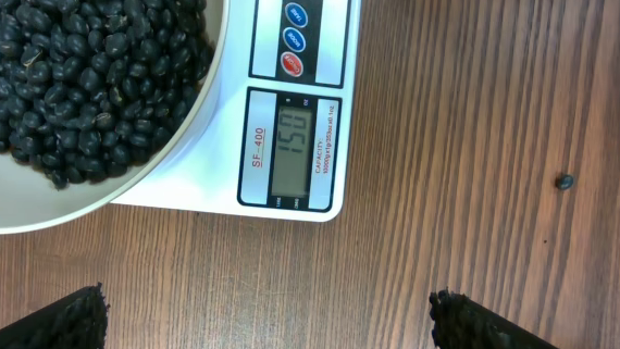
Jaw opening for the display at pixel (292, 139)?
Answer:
1.9 cm
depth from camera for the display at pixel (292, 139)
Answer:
20.3 cm
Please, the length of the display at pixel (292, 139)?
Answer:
5.2 cm
